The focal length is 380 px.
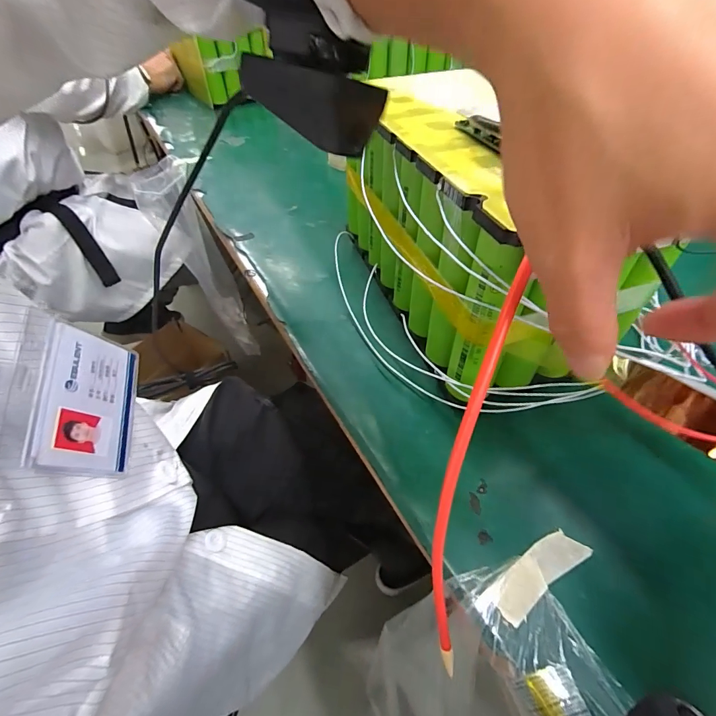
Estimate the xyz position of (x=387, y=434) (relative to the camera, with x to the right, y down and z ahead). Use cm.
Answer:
(2.1, 5.4, 26.7)

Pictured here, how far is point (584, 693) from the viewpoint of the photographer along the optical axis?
165mm

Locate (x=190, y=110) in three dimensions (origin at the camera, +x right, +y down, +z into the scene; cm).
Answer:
(-35.1, -51.8, 78.8)

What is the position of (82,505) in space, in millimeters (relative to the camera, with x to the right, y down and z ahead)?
(-174, 93, 238)

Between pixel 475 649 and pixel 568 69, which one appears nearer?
pixel 568 69

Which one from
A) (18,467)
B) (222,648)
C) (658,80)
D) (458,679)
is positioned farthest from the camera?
(458,679)

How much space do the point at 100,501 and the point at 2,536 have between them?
63 millimetres

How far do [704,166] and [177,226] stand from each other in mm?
820

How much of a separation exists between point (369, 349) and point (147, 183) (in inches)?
21.62

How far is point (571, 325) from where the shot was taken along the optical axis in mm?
132

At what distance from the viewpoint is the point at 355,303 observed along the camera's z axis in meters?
0.346

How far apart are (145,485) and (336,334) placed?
0.190m

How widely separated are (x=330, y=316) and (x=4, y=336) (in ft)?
0.733

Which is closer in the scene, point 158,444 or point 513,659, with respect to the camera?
point 513,659

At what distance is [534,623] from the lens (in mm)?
187

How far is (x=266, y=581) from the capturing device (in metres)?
0.353

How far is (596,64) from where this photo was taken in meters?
0.086

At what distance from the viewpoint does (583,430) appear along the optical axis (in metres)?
0.258

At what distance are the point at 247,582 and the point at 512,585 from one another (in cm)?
24.8

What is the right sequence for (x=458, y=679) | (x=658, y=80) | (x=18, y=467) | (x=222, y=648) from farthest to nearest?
1. (x=458, y=679)
2. (x=222, y=648)
3. (x=18, y=467)
4. (x=658, y=80)

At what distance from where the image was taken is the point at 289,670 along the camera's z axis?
0.672 metres

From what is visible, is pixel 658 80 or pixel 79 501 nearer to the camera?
pixel 658 80

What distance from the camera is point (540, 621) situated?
0.187 m
